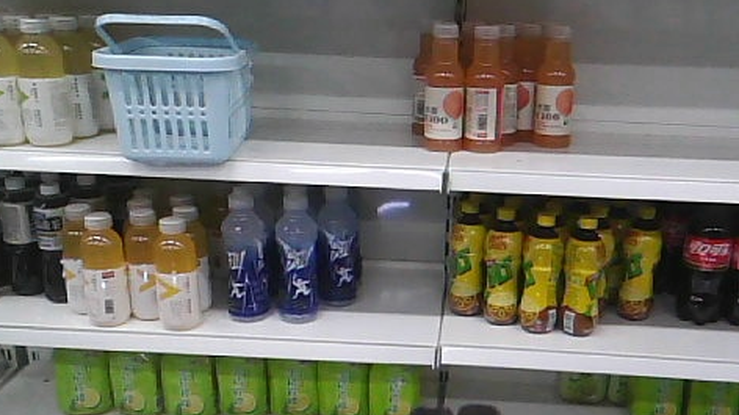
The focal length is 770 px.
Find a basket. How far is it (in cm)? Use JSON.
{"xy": [180, 91], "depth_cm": 107.8}
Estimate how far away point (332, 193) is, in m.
1.354
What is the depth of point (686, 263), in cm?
134.9
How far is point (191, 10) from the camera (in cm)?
143.0
